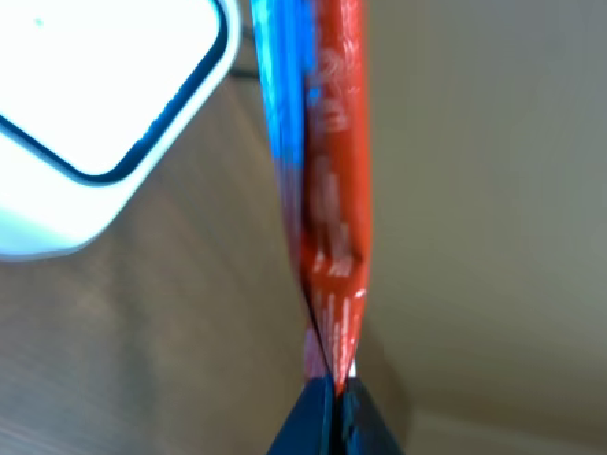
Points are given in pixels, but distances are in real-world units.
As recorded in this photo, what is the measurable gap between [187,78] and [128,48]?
25 mm

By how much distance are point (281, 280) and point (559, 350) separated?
0.307m

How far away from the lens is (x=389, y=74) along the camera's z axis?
0.264m

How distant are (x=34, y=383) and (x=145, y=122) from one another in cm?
13.2

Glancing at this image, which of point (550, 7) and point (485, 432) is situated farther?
point (485, 432)

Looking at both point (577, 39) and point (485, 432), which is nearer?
point (577, 39)

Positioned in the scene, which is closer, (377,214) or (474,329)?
(377,214)

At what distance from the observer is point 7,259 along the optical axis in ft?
0.641

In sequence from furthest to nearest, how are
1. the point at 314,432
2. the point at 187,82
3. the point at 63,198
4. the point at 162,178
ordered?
the point at 162,178 → the point at 187,82 → the point at 63,198 → the point at 314,432

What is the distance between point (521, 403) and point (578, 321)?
26.2 cm

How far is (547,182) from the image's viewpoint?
0.926 feet

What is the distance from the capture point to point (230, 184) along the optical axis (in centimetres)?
32.1

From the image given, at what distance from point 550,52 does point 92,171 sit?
218mm

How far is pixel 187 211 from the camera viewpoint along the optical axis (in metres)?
0.285

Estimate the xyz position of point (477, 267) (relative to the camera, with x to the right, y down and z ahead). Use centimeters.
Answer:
(15.5, 3.6, 38.5)

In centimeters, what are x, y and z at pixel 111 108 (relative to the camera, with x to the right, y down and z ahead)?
(-6.4, -3.9, 15.3)

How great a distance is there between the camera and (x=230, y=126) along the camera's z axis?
1.046ft

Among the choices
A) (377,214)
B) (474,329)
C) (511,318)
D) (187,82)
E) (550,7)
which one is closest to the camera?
(187,82)

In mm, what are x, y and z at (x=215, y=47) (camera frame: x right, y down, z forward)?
(-34, -70, 177)

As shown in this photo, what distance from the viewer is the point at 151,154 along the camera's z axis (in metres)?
0.170

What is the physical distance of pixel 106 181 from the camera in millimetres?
160

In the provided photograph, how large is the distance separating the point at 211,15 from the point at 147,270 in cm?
14.7

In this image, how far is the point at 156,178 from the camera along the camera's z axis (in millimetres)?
264
